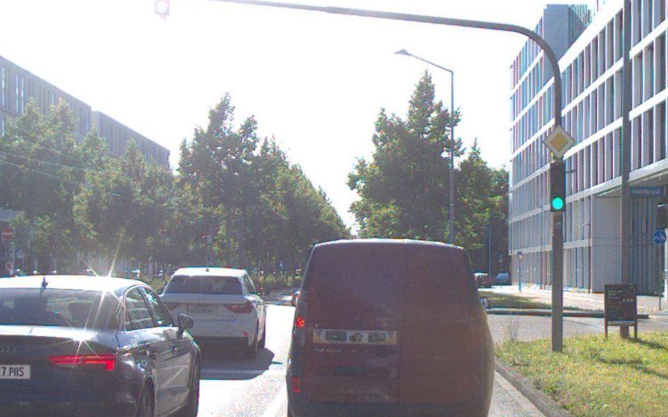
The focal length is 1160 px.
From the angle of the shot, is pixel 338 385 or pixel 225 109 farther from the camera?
pixel 225 109

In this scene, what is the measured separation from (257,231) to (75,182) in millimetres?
11523

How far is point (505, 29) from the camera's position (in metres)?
20.0

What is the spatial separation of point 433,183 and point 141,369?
55473mm

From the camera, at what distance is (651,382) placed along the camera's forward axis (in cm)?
1432

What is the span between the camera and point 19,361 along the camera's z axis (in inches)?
324

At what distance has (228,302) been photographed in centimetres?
1837

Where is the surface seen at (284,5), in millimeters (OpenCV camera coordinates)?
(-829, -3328, 20225)

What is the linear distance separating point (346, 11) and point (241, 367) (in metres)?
6.32

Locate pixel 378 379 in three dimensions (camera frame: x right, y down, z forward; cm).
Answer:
(37, 134, 945)

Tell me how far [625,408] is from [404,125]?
175 ft

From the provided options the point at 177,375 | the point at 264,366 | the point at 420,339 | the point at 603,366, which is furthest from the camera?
the point at 264,366

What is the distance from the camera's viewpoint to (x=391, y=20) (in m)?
20.2

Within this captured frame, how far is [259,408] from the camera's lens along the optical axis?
12749 millimetres

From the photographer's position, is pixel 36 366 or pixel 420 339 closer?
pixel 36 366

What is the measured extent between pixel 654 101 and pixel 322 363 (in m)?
54.7

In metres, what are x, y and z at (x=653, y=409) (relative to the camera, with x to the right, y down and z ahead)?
(3.17, 1.90, 11.22)

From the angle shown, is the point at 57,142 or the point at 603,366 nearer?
the point at 603,366

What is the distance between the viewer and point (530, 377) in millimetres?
15477

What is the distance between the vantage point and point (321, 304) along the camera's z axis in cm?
953

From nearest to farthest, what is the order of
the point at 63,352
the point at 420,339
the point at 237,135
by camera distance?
the point at 63,352 → the point at 420,339 → the point at 237,135

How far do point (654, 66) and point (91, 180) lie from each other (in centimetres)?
3741

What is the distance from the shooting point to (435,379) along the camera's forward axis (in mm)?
9416
